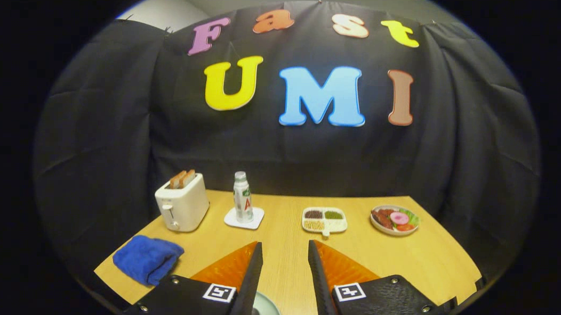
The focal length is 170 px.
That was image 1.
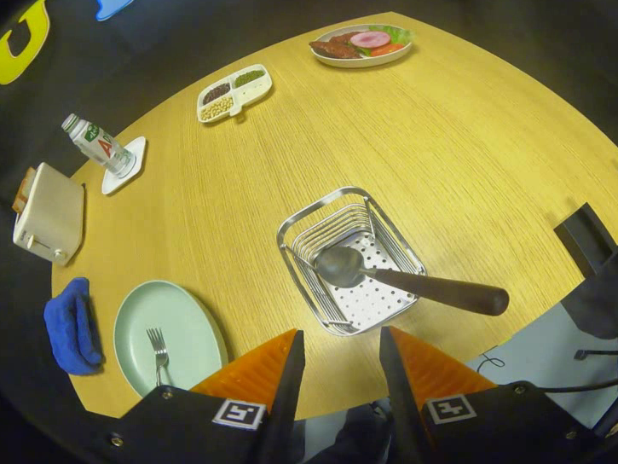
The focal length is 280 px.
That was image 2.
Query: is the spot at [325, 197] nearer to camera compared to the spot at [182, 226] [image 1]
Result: no
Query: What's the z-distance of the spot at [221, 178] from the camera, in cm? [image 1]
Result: I'd estimate 83.3 cm.
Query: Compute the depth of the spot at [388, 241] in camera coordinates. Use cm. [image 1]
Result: I'd estimate 40.0 cm.
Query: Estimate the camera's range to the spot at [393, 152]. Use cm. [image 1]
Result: Around 66.6 cm.
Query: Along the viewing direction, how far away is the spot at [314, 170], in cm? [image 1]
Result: Estimated at 75.6 cm.
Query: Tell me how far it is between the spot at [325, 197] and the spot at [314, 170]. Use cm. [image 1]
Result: My estimate is 16.9 cm.
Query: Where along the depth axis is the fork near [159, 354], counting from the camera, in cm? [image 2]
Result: Somewhere near 28.0 cm.
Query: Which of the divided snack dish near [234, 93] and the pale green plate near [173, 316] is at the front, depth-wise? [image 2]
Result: Going with the pale green plate.
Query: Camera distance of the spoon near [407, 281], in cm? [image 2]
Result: The camera is 13.1 cm from the spoon near [407, 281].
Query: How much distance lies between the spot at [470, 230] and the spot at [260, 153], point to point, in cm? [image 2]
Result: Approximately 28.6 cm.
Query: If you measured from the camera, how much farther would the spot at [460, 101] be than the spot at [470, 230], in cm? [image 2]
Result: The spot at [460, 101] is farther by 6.7 cm.
